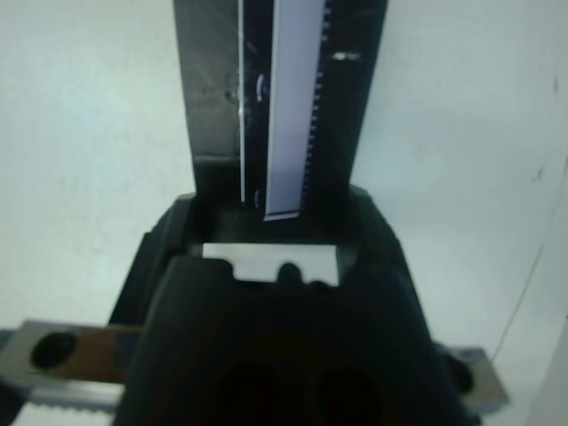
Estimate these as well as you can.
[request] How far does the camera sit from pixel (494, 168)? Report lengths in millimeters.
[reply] Around 142mm
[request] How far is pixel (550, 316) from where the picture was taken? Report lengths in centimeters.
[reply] Around 17.8cm
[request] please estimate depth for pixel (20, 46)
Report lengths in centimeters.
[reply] Around 10.3cm
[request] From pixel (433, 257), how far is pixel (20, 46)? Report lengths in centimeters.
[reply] Around 22.2cm
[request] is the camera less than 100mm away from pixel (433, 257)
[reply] No
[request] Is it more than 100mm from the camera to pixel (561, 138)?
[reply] Yes
